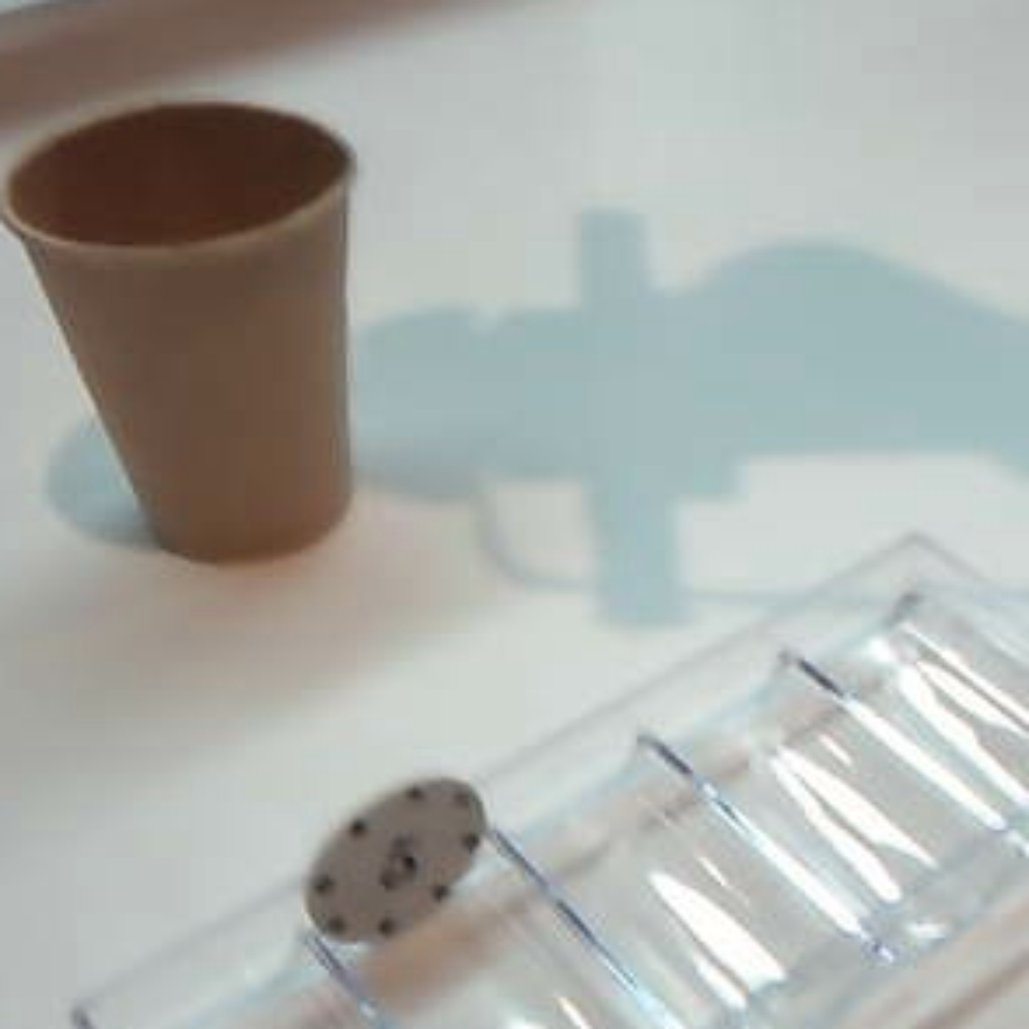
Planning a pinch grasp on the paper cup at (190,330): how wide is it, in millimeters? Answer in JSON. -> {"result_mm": 61}
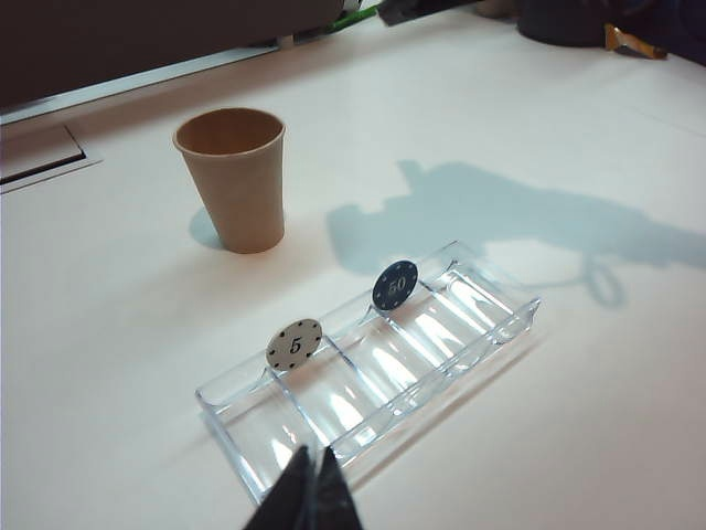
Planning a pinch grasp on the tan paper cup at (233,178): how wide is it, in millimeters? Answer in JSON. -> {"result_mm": 61}
